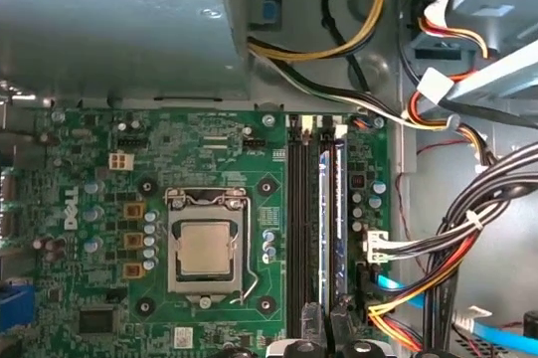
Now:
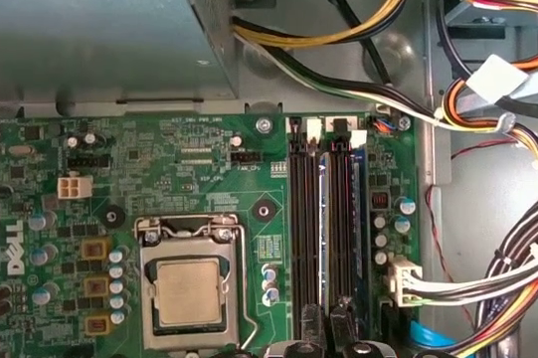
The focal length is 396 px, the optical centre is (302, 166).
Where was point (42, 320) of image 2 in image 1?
[88, 266]
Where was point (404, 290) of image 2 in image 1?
[373, 250]
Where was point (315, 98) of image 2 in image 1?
[310, 101]
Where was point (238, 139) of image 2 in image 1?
[248, 129]
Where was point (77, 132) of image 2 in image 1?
[124, 120]
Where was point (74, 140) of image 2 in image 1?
[123, 125]
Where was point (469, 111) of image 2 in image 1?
[427, 113]
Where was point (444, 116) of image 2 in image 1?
[408, 117]
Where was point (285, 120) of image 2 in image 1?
[286, 117]
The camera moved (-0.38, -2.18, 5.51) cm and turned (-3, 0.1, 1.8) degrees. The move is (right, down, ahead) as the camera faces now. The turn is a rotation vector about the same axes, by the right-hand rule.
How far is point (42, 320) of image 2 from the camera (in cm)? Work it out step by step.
In image 1: (88, 266)
Lens distortion: small
With the camera's turn undone = (88, 266) rotated by (3, -0.1, -1.8) degrees = (93, 251)
Shift in y = 251 - 320 = -69 px
Pixels from centre = 251 - 166 = 85 px
Depth = (focal length × move down - pixels from centre × move ahead) / shift = (396 × (-2.18) - 85 × 5.51) / (-69) = (-863.28 - 468.35) / (-69) = -1331.63 / (-69) = 19.3 cm
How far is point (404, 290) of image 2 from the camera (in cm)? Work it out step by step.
In image 1: (373, 250)
Lens distortion: small
With the camera's turn undone = (373, 250) rotated by (3, -0.1, -1.8) degrees = (374, 226)
Shift in y = 226 - 290 = -64 px
Pixels from centre = 226 - 166 = 60 px
Depth = (focal length × move down - pixels from centre × move ahead) / shift = (396 × (-2.18) - 60 × 5.51) / (-64) = (-863.28 - 330.6) / (-64) = -1193.88 / (-64) = 18.7 cm
